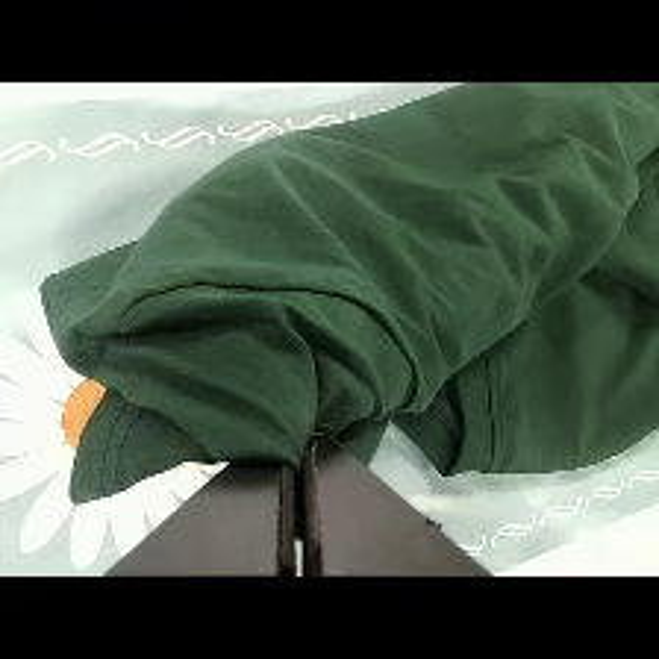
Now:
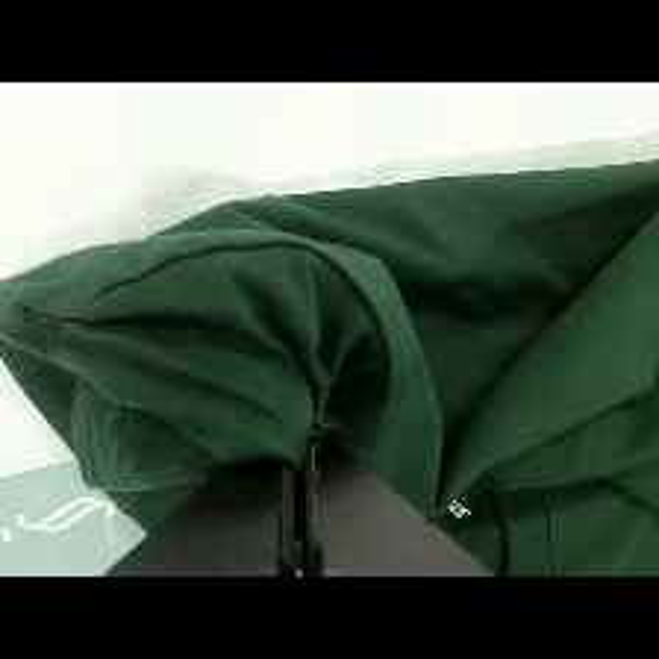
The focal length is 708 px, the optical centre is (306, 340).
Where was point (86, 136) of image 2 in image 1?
out of view
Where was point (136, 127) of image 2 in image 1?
out of view
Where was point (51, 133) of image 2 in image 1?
out of view
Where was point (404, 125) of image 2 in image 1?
out of view
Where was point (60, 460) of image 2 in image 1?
out of view
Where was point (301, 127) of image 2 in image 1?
out of view
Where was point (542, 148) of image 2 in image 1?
out of view
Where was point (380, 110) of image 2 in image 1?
out of view
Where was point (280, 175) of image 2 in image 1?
out of view
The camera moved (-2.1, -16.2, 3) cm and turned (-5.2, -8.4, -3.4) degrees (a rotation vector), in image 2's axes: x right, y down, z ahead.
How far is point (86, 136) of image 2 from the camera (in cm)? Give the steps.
Match in image 1: out of view, so can't triangulate
Depth by eye: about 23.3 cm
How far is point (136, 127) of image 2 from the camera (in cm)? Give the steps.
Match in image 1: out of view, so can't triangulate
Depth by eye: about 23.7 cm
